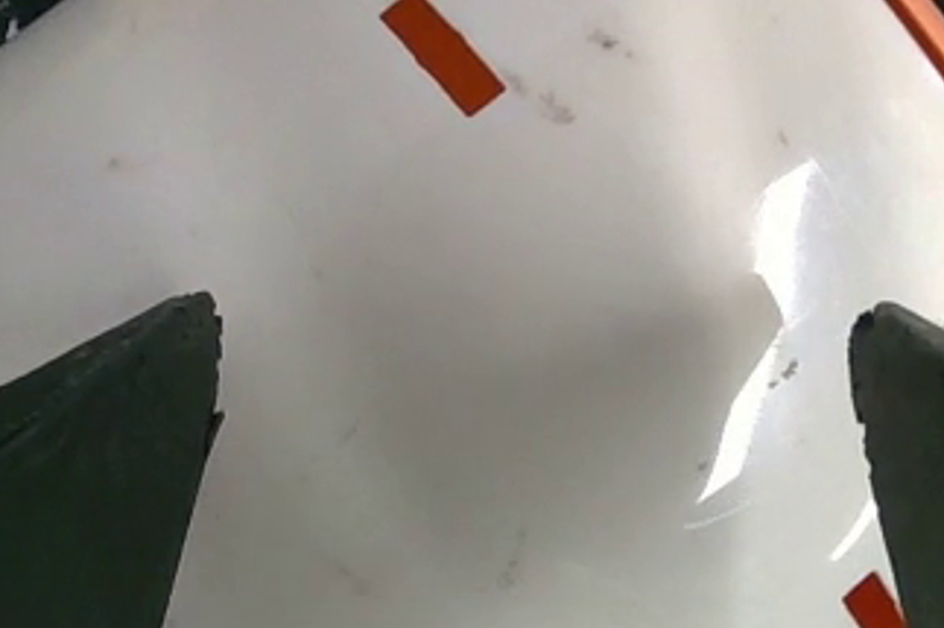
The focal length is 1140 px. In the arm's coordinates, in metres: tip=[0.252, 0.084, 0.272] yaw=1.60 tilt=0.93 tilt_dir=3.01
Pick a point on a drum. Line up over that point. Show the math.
Drum: pixel (545, 59)
Going straight down, the gripper lands at: (517, 327)
Offset right in the picture ≈ 0.003 m
Offset up in the picture ≈ 0.038 m
Picture right, in the arm's axes = (cos(yaw), sin(yaw)) = (cos(1.60), sin(1.60)) = (-0.029, 1.000)
Picture up, in the arm's axes = (-sin(yaw), cos(yaw)) = (-1.000, -0.029)
Move = offset right × picture right + offset up × picture up = 0.003 × (-0.029, 1.000) + 0.038 × (-1.000, -0.029) = (-0.038, 0.002) m
New position = tip + move = (0.252, 0.084) + (-0.038, 0.002) = (0.214, 0.086) m
Length of the move = √((-0.038)² + 0.002²) = 0.038 m
Lined up to begin with (within 0.02 m)? 0.038 ≥ 0.02, so no
